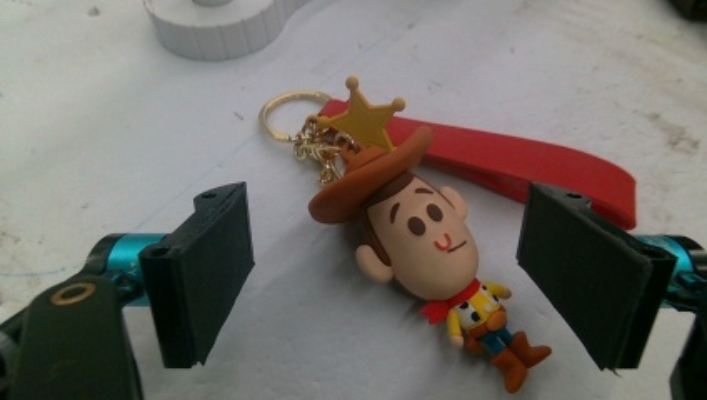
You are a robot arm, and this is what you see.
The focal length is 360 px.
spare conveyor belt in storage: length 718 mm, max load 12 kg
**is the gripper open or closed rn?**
Open

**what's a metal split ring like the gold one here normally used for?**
It's normally used for holding keys or attaching a charm to a bag.

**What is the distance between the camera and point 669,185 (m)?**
Point 669,185 sits about 0.130 metres away.

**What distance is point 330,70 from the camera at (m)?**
About 0.153 metres from the camera.

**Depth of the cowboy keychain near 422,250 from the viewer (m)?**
I'd estimate 0.090 metres.

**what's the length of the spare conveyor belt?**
The spare conveyor belt is 718 mm long.

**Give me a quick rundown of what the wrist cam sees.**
A cowboy figure keychain with a brown hat, a gold star charm and a red strap is lying on a white surface. Two black gripper jaws with teal parts are on either side of the view. There's also part of a white ridged object at the top edge.

